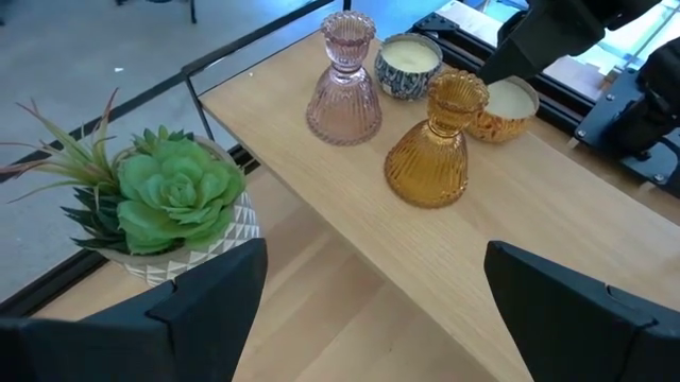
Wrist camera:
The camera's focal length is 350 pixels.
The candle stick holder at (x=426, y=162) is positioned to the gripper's right.
